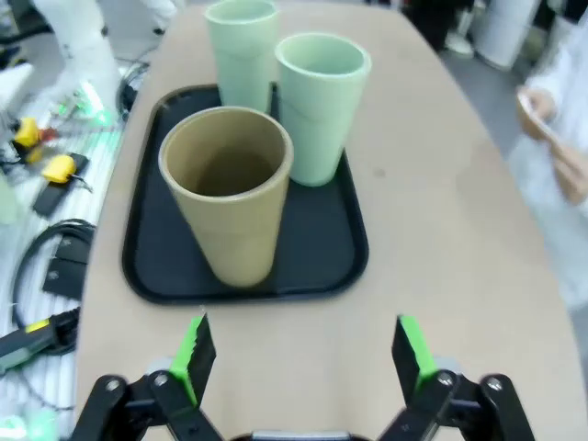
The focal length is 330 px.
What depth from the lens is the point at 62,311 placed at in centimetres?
39.3

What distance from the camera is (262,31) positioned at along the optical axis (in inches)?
12.77

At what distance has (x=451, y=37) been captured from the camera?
240.8 centimetres

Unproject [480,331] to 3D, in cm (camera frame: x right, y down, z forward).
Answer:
(20.4, 11.2, 31.8)

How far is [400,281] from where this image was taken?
0.345 metres

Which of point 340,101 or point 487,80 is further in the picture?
point 487,80

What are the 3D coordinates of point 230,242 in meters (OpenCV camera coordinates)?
(-0.047, 0.008, 0.234)

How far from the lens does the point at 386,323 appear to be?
0.319 meters

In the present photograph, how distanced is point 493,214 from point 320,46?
1.034ft

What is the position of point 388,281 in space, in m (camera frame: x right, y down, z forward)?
(0.098, 0.055, 0.344)

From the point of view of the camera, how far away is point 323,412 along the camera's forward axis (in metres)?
0.271

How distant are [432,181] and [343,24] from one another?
47.0cm

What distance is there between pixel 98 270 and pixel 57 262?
22.5cm

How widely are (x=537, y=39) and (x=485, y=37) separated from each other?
2057 mm

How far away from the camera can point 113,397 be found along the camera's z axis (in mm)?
80

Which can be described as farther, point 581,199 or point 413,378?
point 581,199

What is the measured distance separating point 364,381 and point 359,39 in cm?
64.2

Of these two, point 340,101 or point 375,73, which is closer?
point 340,101

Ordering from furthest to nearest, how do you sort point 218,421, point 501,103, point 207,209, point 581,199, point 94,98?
1. point 501,103
2. point 94,98
3. point 581,199
4. point 218,421
5. point 207,209

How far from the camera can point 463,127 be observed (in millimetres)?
495

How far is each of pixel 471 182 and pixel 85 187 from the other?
2.186ft

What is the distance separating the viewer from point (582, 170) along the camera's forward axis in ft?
1.132

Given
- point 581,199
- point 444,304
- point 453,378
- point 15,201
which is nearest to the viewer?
point 453,378
